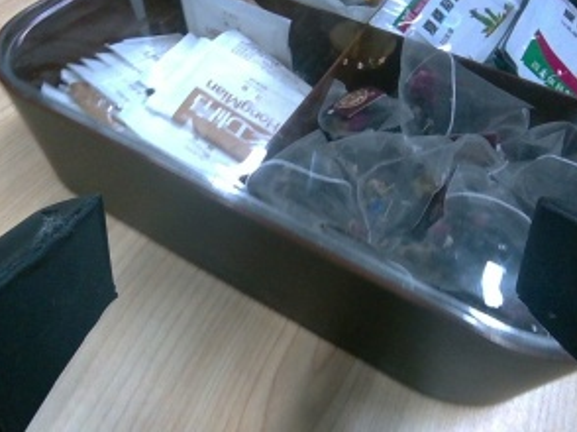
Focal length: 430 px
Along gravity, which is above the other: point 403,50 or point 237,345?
point 403,50
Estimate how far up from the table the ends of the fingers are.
7.2 centimetres
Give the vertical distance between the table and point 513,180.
4.3 centimetres
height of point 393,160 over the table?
4.7 centimetres
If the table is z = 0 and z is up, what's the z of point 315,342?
0.0 centimetres
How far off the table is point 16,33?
6.1 centimetres
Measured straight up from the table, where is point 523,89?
5.1 centimetres
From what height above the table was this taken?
16.8 centimetres
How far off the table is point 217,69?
4.0 centimetres
